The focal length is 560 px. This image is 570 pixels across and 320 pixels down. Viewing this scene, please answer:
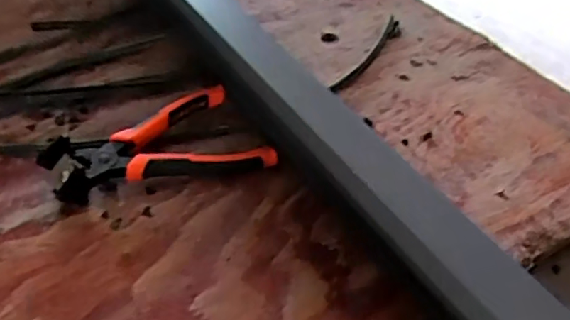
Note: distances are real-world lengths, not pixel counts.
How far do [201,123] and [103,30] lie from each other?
0.17m

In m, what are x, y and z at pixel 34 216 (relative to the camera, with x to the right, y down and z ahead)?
(-0.177, 0.040, 0.395)

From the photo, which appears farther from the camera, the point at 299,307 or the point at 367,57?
the point at 367,57

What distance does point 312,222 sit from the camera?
1.345 feet

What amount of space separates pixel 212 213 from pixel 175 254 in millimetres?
45

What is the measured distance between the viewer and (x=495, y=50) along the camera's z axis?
610 millimetres

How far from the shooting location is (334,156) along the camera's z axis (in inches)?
13.04

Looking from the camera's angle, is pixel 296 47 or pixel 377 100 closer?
pixel 377 100

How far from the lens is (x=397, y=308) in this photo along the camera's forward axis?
360mm

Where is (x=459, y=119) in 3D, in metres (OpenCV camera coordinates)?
(0.160, -0.037, 0.517)

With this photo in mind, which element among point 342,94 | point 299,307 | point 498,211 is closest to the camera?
point 299,307

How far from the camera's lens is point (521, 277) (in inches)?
11.37

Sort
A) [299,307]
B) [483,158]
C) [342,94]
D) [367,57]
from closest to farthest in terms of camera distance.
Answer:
1. [299,307]
2. [483,158]
3. [342,94]
4. [367,57]

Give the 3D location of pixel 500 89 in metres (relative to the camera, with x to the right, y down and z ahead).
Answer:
(0.216, -0.071, 0.562)

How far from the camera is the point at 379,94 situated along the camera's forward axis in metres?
0.54

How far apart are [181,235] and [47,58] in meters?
0.25

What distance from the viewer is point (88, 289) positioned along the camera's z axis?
0.36 metres

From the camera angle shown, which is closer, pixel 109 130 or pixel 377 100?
pixel 109 130

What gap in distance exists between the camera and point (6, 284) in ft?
1.16

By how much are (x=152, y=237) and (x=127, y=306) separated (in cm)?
5.7

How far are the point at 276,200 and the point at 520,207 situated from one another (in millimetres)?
191

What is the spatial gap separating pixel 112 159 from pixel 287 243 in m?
0.14

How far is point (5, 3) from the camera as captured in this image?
57.9cm
